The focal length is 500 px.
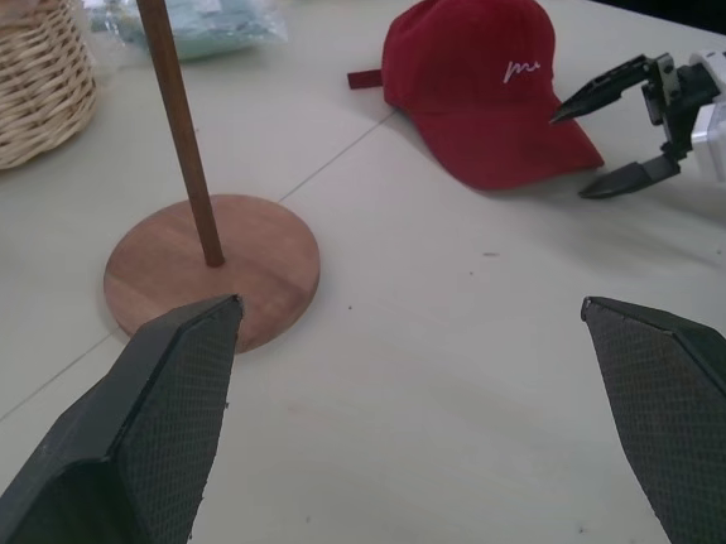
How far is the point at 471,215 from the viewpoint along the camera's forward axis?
37.7 cm

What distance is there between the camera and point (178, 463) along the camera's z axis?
7.0 cm

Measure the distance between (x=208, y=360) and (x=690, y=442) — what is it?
0.240 ft

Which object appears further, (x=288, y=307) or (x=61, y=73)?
(x=61, y=73)

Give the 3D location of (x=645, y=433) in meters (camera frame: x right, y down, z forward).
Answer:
(0.046, 0.026, 0.080)

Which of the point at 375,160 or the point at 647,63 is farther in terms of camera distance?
the point at 375,160

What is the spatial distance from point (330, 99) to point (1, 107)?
0.862 feet

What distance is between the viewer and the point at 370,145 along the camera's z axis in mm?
434

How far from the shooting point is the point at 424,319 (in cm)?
30.7

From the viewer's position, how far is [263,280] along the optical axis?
0.31 metres

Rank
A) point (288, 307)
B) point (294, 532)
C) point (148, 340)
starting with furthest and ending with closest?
point (288, 307) > point (294, 532) > point (148, 340)

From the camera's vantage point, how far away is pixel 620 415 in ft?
0.29

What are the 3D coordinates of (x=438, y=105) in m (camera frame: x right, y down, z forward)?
(0.066, -0.144, 0.432)

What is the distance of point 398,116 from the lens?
46.8 cm

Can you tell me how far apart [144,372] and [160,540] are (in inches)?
0.88

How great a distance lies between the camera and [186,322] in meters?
0.08

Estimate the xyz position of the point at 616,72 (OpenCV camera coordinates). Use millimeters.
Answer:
(181, -143, 353)

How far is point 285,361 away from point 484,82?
0.29 m

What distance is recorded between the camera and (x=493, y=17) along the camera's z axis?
420 millimetres

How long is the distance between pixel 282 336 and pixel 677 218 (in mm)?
311

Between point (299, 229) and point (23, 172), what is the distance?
9.06 inches

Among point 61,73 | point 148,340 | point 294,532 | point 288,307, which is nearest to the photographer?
point 148,340

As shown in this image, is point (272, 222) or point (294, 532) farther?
point (272, 222)
